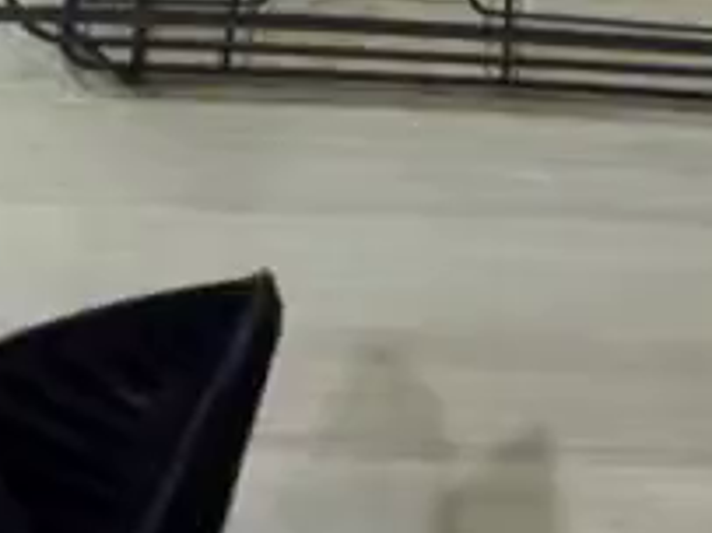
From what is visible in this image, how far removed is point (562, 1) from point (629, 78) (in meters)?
0.044

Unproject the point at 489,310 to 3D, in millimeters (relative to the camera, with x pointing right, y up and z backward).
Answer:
(52, -17, -492)

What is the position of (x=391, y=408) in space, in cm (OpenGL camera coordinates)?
(1.4, -5.3, -48.7)

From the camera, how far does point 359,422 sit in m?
0.487

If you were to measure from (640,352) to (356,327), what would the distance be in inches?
4.27

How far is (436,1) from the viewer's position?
1.729 ft

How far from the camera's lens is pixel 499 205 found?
50.2 cm

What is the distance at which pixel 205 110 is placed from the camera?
0.525 metres

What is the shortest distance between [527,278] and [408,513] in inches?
3.87

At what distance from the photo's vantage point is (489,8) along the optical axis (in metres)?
0.522

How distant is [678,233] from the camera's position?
49.1cm

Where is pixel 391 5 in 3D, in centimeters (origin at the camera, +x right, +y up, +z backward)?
(1.5, 10.8, -52.8)

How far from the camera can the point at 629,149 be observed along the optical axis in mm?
502

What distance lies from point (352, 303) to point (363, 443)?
53 millimetres

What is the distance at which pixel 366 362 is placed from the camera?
492 mm

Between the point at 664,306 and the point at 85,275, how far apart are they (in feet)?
0.729

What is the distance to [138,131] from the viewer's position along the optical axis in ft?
1.725
